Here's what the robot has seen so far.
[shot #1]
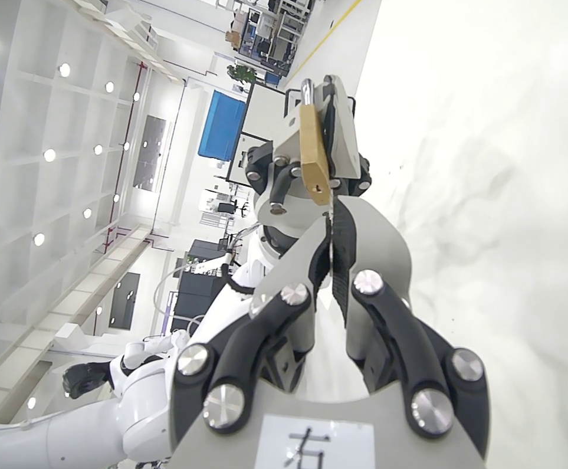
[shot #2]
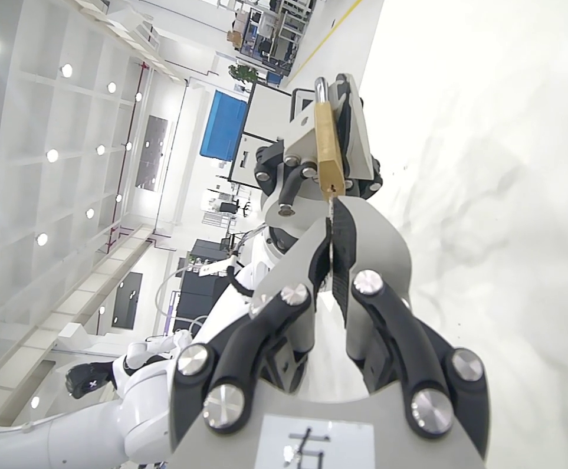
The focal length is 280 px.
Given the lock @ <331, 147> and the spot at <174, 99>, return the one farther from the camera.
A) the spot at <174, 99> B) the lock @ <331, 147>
A)

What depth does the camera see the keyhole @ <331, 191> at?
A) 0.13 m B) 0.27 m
A)

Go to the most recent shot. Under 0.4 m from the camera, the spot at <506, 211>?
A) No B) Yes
B)

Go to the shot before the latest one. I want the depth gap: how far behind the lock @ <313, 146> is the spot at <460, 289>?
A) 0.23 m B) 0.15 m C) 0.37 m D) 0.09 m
D)

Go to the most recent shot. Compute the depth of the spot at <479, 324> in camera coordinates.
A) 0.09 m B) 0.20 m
B)

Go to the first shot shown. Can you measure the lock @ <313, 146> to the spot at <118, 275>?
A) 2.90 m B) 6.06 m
B)

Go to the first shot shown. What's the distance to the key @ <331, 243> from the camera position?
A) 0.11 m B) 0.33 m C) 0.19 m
A)

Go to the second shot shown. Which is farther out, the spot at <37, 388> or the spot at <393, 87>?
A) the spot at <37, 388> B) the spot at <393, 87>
A)

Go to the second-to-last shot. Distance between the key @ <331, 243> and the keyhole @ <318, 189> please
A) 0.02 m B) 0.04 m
B)

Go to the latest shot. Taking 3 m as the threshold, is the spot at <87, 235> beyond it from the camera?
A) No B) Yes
B)

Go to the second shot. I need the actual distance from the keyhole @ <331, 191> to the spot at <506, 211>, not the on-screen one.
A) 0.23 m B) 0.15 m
B)

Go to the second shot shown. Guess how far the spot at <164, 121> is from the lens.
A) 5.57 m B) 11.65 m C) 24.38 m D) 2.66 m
A)

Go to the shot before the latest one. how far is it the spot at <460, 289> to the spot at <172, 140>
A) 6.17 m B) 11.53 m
A)

